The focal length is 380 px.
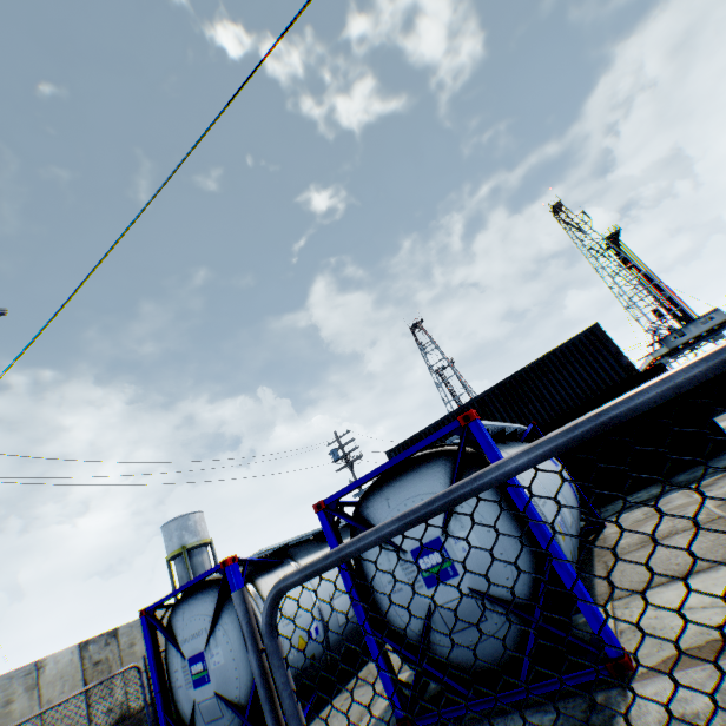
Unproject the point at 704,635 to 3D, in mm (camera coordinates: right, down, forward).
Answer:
(3381, 2721, 3713)

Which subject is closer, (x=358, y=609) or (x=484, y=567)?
(x=484, y=567)

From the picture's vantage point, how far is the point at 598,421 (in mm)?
1121

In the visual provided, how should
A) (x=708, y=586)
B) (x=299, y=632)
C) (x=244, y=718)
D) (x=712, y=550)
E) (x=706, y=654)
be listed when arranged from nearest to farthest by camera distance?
(x=706, y=654), (x=708, y=586), (x=712, y=550), (x=244, y=718), (x=299, y=632)

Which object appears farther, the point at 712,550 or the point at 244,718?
the point at 244,718

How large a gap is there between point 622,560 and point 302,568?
1150 millimetres

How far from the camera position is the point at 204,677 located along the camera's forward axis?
654cm

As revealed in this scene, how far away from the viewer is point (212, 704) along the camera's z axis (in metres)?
6.37

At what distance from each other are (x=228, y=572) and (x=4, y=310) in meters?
8.08

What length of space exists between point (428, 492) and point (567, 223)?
70029 mm

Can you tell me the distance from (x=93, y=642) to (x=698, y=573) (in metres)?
18.3

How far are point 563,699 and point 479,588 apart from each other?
3.95 feet

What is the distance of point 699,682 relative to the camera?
3.16 m

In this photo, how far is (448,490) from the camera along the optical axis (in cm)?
132

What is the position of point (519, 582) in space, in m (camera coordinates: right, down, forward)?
(1.86, 2.64, 4.46)

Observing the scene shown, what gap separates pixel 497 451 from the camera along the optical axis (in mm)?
4767

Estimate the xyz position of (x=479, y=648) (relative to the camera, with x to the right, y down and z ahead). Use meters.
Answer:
(1.42, 3.52, 4.56)

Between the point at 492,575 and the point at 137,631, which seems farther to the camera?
the point at 137,631

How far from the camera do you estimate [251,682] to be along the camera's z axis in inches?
244

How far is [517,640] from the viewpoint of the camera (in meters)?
4.40

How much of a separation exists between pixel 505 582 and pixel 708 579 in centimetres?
261

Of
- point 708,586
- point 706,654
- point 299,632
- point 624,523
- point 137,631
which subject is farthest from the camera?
point 137,631

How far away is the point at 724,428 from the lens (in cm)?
1486
